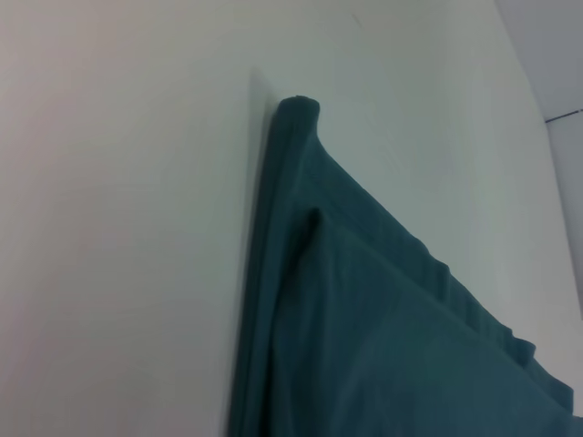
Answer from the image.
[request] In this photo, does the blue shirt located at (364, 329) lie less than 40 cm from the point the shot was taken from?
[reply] Yes
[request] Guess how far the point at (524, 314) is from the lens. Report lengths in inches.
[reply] 22.3 in
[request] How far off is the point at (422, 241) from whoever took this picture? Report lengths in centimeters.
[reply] 36.6 cm
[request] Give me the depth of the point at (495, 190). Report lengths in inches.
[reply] 23.6 in
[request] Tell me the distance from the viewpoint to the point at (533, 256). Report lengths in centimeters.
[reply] 68.5 cm
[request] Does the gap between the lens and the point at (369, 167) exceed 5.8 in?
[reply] Yes
